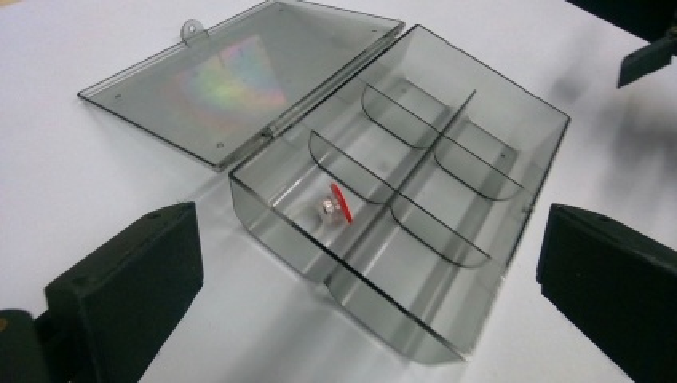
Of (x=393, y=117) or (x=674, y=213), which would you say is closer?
(x=393, y=117)

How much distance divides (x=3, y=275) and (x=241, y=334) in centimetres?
10.8

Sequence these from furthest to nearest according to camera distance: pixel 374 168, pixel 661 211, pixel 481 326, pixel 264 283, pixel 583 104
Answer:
pixel 583 104, pixel 661 211, pixel 374 168, pixel 264 283, pixel 481 326

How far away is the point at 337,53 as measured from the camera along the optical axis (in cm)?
28.0

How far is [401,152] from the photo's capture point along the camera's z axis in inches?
9.38

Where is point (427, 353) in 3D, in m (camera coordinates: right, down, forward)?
(0.038, 0.069, 0.148)

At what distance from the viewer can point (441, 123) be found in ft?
0.86

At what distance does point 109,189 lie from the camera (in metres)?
0.18

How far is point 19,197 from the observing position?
17.1 cm

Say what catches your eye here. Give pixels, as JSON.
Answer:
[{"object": "clear plastic box", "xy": [487, 184]}]

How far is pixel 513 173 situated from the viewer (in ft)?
0.82

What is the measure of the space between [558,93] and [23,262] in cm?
40.1

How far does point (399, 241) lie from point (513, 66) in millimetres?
232

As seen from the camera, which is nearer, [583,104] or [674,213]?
[674,213]

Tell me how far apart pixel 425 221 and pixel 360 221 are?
0.123 ft

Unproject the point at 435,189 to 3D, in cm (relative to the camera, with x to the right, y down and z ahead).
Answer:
(6.3, -0.2, 22.9)

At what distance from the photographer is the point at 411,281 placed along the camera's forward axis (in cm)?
19.1

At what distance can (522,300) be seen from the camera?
0.658ft
